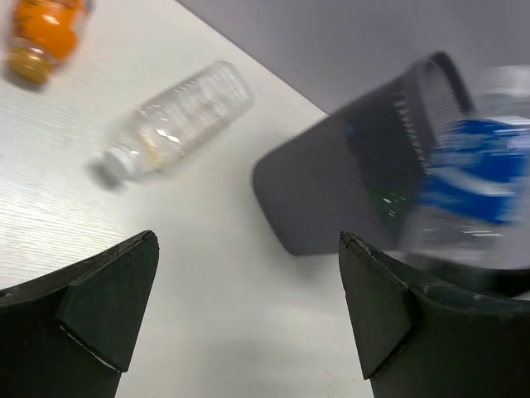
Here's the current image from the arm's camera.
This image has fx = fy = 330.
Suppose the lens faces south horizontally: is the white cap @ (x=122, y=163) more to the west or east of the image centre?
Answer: East.
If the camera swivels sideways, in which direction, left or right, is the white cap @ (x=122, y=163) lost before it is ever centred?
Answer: Right.
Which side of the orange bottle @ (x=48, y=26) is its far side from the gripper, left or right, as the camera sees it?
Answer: Left.
